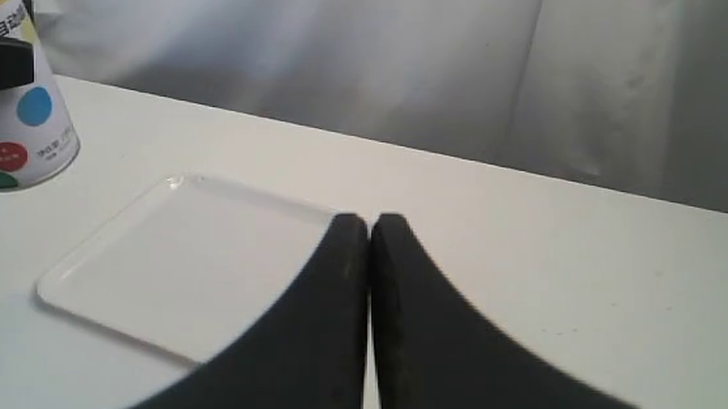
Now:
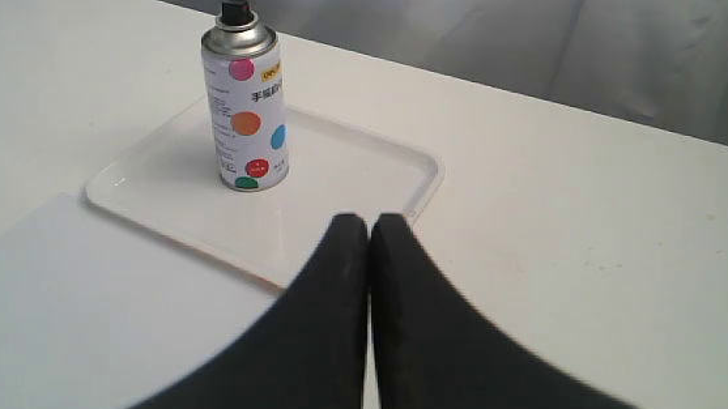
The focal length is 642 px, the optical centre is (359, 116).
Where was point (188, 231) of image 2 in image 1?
[144, 322]
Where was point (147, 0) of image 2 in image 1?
[101, 86]
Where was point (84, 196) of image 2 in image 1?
[34, 293]
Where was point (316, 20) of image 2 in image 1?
[272, 96]
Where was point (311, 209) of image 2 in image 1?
[269, 290]
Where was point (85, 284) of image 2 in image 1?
[36, 385]
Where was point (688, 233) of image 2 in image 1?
[637, 290]
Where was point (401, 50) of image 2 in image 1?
[357, 121]
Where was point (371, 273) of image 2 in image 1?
on the gripper
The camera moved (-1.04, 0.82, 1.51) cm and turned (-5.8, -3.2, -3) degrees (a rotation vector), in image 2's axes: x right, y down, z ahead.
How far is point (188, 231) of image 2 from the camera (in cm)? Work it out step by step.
Match in image 1: (144, 322)
Lens distortion: small
With the camera's turn undone = (144, 322) rotated by (5.8, 3.2, 3) degrees = (180, 240)
Parallax in y = 240 - 231 = 9 px, too small to triangulate
Depth by eye ≈ 50.4 cm
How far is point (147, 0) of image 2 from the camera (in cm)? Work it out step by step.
Match in image 1: (101, 86)
Lens distortion: small
With the camera's turn undone = (101, 86) rotated by (5.8, 3.2, 3) degrees = (143, 9)
Parallax in y = 9 - 0 = 9 px, too small to triangulate
Depth by eye ≈ 84.6 cm
